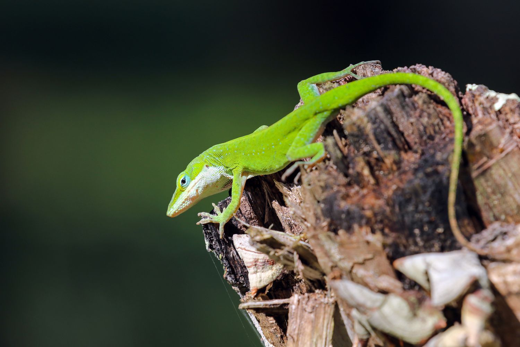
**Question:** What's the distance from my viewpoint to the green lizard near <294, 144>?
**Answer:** Somewhere near 13.9 centimeters.

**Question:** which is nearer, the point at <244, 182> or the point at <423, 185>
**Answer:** The point at <423, 185> is nearer the lens.

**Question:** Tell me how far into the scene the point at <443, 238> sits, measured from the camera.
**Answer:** Roughly 10.0 centimeters.

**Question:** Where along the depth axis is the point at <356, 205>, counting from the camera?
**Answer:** Maybe 10.4 centimeters.

